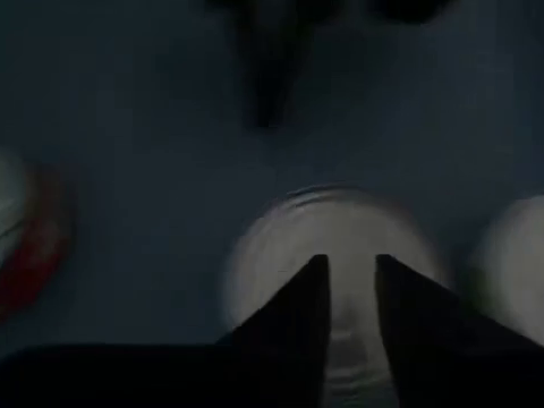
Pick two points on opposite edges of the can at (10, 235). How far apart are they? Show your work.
Real span ≈ 7.0 cm
Edges: (10, 152), (10, 313)
Span in pixels = 313 - 152 = 161 px
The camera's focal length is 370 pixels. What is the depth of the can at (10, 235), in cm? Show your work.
Depth = focal length · real span / span in pixels = 370 · 7.0 / 161 = 16.1 cm
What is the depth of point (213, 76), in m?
0.224
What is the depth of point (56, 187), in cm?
19.0
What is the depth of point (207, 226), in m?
0.186
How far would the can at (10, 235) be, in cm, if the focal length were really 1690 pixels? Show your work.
Depth = focal length · real span / span in pixels = 1690 · 7.0 / 161 = 73.5 cm
